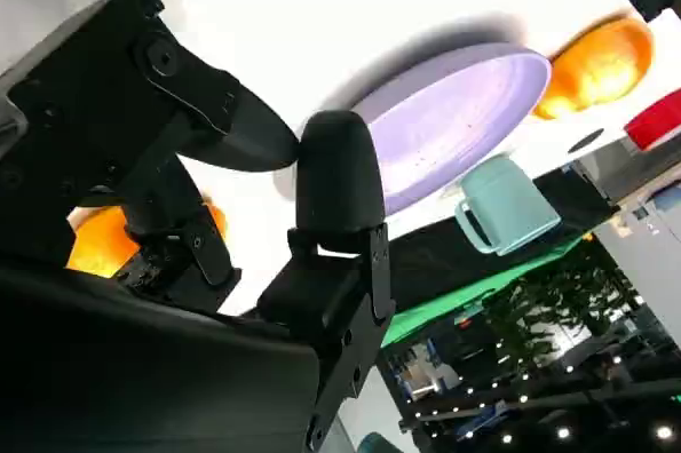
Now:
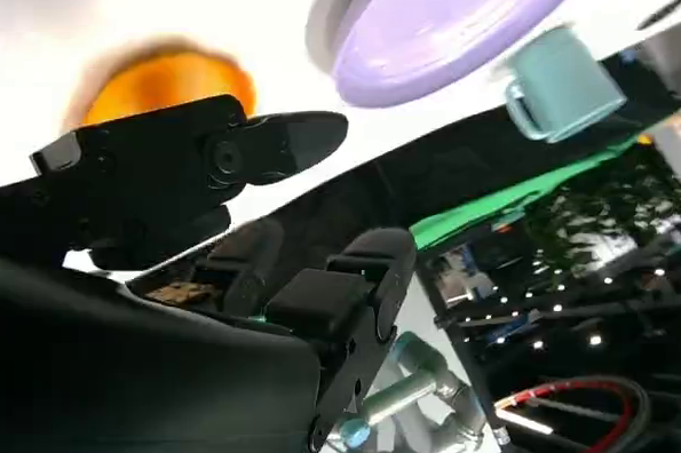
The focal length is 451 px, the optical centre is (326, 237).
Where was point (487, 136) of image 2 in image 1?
[443, 238]
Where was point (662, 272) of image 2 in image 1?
[619, 361]
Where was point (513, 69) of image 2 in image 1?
[461, 188]
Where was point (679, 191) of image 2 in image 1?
[625, 282]
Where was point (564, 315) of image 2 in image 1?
[530, 406]
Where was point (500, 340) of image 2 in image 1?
[469, 434]
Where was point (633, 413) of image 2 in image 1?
out of view
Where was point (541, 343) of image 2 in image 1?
[510, 438]
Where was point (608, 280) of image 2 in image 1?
[569, 369]
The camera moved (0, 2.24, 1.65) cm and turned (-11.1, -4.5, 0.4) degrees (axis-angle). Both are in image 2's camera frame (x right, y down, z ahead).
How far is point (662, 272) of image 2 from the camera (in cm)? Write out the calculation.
In image 1: (619, 361)
Lens distortion: small
With the camera's turn undone = (619, 361) rotated by (11.1, 4.5, -0.4) degrees = (661, 273)
Disparity in x = 661 - 662 = -1 px, too small to triangulate
Depth by eye ~ 406.9 cm
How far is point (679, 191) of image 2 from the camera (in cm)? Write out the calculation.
In image 1: (625, 282)
Lens distortion: small
With the camera's turn undone = (625, 282) rotated by (11.1, 4.5, -0.4) degrees = (679, 192)
Disparity in y = 192 - 191 = 1 px, too small to triangulate
Depth by eye ~ 375.2 cm
